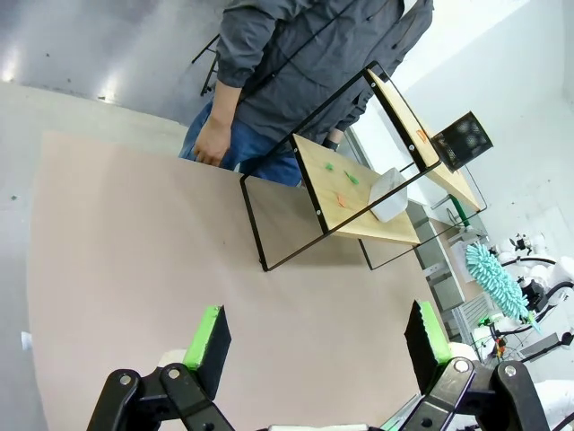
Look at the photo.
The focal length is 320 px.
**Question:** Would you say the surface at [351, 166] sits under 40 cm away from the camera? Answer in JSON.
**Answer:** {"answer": false}

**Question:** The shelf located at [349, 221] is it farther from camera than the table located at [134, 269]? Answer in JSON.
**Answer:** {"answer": true}

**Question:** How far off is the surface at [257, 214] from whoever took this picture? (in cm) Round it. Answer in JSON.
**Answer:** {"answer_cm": 68}

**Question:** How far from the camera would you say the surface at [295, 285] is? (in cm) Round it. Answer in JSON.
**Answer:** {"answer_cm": 64}

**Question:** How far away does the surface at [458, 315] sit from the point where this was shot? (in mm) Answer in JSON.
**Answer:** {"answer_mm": 1422}

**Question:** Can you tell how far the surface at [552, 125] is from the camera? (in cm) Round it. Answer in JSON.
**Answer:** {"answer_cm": 211}

